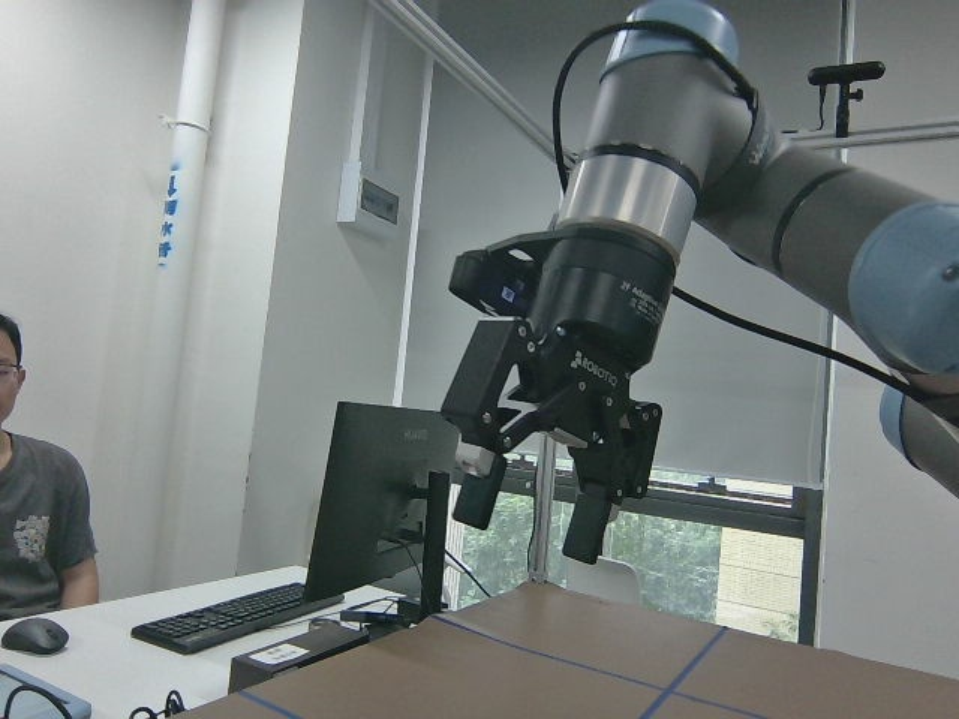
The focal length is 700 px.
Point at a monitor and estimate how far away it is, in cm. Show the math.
Pixel: (381, 520)
Edge pixels: (375, 581), (399, 407)
Span in the image = sqrt((399 - 375)^2 + (581 - 407)^2) = 176 px
Physical span ≈ 31.8 cm
Distance from the camera = focal length * physical span / span in the image = 700 * 31.8 / 176 = 126.5 cm
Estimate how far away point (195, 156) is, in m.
2.58
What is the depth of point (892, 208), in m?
0.36
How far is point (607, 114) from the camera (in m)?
0.41
